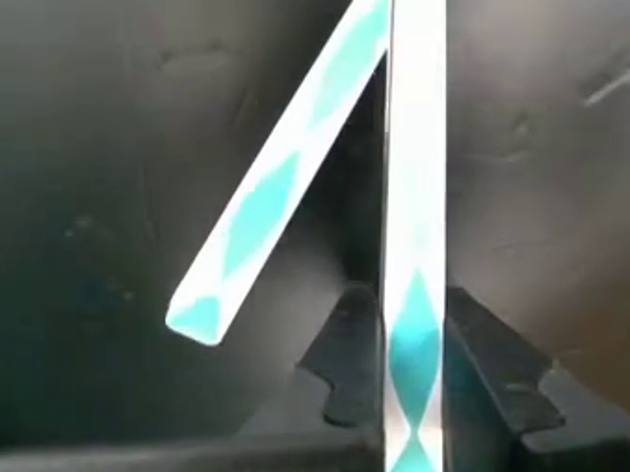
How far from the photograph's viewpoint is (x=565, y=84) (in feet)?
0.332

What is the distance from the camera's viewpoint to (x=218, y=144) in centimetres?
10.5

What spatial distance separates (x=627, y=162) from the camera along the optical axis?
0.106 m

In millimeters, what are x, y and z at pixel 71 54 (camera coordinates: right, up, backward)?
(-40, 30, -100)

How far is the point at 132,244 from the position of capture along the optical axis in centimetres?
11.2

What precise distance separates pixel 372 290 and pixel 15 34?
73 millimetres

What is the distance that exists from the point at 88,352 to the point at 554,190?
94 mm

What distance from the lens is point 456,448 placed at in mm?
88

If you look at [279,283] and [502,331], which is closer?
[502,331]

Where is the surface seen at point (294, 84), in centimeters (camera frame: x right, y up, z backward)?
(-0.3, 2.5, -10.0)

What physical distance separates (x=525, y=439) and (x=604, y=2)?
0.073 metres

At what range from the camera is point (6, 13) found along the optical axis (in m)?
0.098

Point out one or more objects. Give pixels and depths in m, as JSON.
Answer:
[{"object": "white-and-teal handle", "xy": [413, 248], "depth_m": 0.093}]

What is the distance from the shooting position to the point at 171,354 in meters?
0.121

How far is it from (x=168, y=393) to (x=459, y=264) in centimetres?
6.4

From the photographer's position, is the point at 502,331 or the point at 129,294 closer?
the point at 502,331

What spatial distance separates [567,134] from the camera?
104 millimetres
